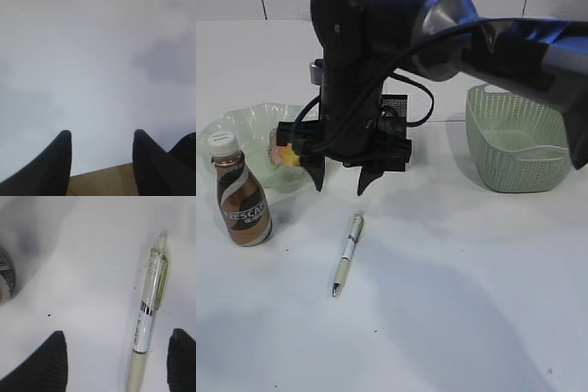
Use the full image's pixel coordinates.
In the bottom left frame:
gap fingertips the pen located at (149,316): 9.9 centimeters
